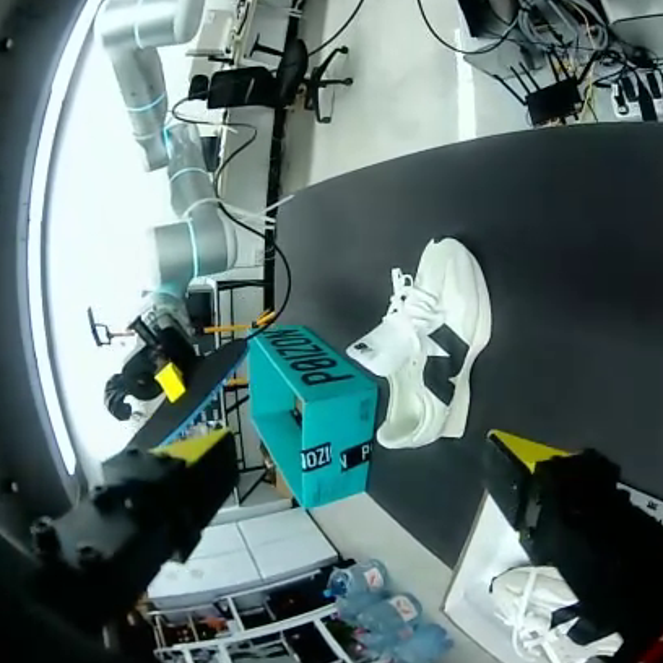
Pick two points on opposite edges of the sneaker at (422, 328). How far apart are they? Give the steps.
Physical size: about 28.3 cm
Edge pixels: (390, 448), (447, 239)
Size in the image = sqrt((447 - 390)^2 + (448 - 239)^2) = 217 px
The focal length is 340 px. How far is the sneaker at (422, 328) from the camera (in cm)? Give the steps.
Distance from the camera = focal length * physical size / size in the image = 340 * 28.3 / 217 = 44.3 cm
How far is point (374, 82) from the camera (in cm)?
181.4
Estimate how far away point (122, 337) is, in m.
2.186
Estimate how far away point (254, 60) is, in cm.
230.6
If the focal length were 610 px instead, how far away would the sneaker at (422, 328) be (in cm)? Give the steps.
Distance from the camera = focal length * physical size / size in the image = 610 * 28.3 / 217 = 79.6 cm
